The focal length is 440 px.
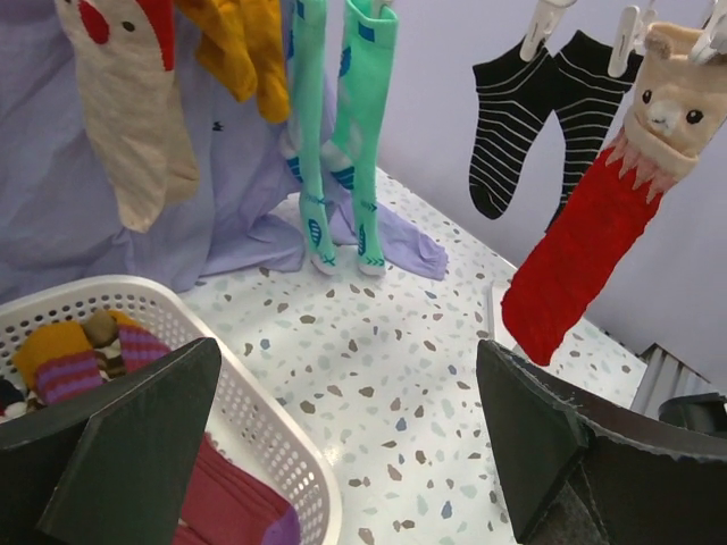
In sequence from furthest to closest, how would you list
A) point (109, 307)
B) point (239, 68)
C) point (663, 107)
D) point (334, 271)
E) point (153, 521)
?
point (334, 271)
point (109, 307)
point (239, 68)
point (663, 107)
point (153, 521)

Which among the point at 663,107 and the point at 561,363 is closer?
the point at 663,107

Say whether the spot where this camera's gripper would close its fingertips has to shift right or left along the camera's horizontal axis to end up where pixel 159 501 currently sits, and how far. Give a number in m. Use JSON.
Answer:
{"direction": "left", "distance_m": 0.042}

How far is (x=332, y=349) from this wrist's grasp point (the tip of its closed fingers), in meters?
0.435

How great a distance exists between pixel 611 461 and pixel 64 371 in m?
0.454

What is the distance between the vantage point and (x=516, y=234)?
0.851 m

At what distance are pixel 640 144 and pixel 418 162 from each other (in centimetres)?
65.8

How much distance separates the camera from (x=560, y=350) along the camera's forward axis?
700 millimetres

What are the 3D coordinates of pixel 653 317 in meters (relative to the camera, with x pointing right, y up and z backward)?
(0.484, -0.070, -0.750)

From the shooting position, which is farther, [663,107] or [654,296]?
[654,296]

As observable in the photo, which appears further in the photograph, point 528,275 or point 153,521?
point 528,275

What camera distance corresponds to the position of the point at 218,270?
60.1 centimetres

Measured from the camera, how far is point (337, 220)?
0.741 metres

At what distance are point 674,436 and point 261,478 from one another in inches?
16.73

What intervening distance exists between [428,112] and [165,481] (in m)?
0.879

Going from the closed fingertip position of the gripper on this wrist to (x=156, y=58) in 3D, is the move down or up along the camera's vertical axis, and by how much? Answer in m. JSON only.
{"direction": "up", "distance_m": 0.163}

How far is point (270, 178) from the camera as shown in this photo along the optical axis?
0.615 m

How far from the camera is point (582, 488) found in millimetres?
77

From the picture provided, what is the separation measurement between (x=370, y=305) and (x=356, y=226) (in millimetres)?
118

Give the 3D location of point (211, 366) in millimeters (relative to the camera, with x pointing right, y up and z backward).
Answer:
(-50, -29, -140)

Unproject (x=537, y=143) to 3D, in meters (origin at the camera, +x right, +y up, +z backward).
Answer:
(0.287, 0.228, -0.758)

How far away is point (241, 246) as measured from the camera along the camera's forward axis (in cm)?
63.2

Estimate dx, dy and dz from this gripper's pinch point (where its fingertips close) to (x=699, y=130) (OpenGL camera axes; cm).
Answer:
(22.2, 12.0, -13.7)

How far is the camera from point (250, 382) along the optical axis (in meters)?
0.414

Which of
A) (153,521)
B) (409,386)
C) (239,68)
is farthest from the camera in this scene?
(409,386)

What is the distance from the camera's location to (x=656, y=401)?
67.3cm

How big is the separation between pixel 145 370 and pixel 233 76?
1.166 ft
